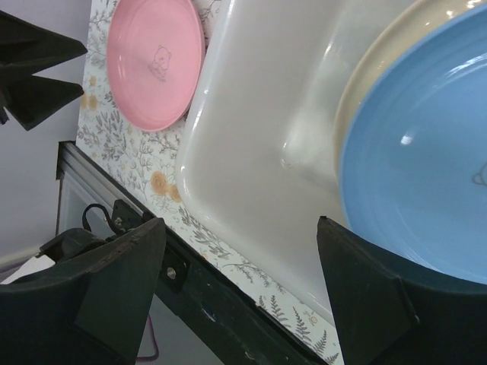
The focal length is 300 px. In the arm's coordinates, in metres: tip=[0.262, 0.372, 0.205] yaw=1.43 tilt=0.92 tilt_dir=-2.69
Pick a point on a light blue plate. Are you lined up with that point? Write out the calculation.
Light blue plate: pixel (413, 169)
Where the gripper would land, going straight down: (353, 182)
Offset right in the picture ≈ 0.060 m
Offset up in the picture ≈ 0.023 m
Picture right, in the arm's axes = (cos(yaw), sin(yaw)) = (cos(1.43), sin(1.43)) = (0.140, 0.990)
Picture up, in the arm's axes = (-sin(yaw), cos(yaw)) = (-0.990, 0.140)
Move = offset right × picture right + offset up × picture up = 0.060 × (0.140, 0.990) + 0.023 × (-0.990, 0.140) = (-0.014, 0.063) m
Goal = tip + move = (0.262, 0.372) + (-0.014, 0.063) = (0.248, 0.435) m
Distance to move = √((-0.014)² + 0.063²) = 0.065 m
Lined up (within 0.02 m)? 0.065 ≥ 0.02, so no
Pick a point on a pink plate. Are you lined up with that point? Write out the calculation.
Pink plate: pixel (156, 39)
Where the gripper would land, going straight down: (353, 182)
Offset right in the picture ≈ -0.279 m
Offset up in the picture ≈ 0.181 m
Picture right, in the arm's axes = (cos(yaw), sin(yaw)) = (cos(1.43), sin(1.43)) = (0.140, 0.990)
Picture up, in the arm's axes = (-sin(yaw), cos(yaw)) = (-0.990, 0.140)
Move = offset right × picture right + offset up × picture up = -0.279 × (0.140, 0.990) + 0.181 × (-0.990, 0.140) = (-0.218, -0.251) m
Goal = tip + move = (0.262, 0.372) + (-0.218, -0.251) = (0.044, 0.121) m
Distance to move = √((-0.218)² + (-0.251)²) = 0.332 m
Lined up (within 0.02 m)? 0.332 ≥ 0.02, so no
